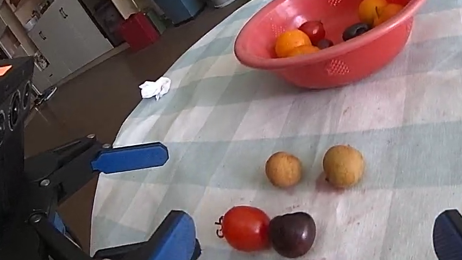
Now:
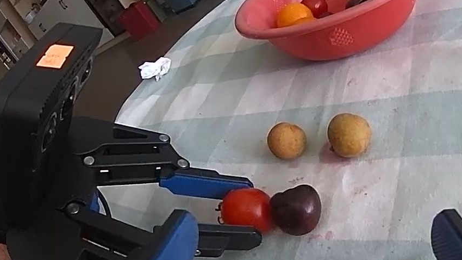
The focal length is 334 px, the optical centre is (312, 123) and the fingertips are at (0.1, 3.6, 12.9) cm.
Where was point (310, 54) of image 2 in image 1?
[307, 83]
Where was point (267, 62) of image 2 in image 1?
[264, 87]
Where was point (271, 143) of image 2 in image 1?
[269, 171]
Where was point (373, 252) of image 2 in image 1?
out of view
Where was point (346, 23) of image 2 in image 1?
[342, 55]
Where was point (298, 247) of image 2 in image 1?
out of view
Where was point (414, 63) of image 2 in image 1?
[408, 93]
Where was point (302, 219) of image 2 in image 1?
[297, 242]
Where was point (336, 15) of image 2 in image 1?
[333, 48]
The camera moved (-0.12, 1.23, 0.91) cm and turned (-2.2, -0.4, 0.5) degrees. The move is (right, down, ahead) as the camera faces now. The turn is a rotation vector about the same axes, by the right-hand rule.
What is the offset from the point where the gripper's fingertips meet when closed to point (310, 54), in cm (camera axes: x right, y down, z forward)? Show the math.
Same point in image 1: (307, 83)
Lens distortion: small
Corrected for the turn = (307, 83) rotated by (2.2, 0.4, -0.5) degrees = (309, 70)
Disparity in y = 70 - 54 = 16 px
Pixels from centre = 70 - 123 = -53 px
Depth = (focal length * move down - pixels from centre * move ahead) / disparity = (334 * 1.23 - (-53) * 0.91) / 16 = (410.82 - (-48.23)) / 16 = 459.05 / 16 = 28.7 cm
Right of the camera = (x - centre x) * depth / focal length = (310 - 312) * 28.7 / 334 = -0.2 cm
Down from the camera = (y - centre y) * depth / focal length = (54 - 123) * 28.7 / 334 = -5.9 cm
Offset = (right, down, depth) - fingertips = (-0.2, -5.9, 28.7) - (0.1, 3.6, 12.9) = (-0.3, -9.5, 15.8) cm
Is that point where the fingertips would close? no
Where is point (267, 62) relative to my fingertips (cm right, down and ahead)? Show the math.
Same point in image 1: (264, 87)
Lens distortion: too large to triangulate
Depth by eye ~ 34.6 cm
Right of the camera ~ -4.8 cm
Down from the camera ~ -6.4 cm
Offset = (right, down, depth) - fingertips = (-4.8, -6.4, 34.6) - (0.1, 3.6, 12.9) = (-4.9, -10.0, 21.7) cm
Is that point where the fingertips would close? no
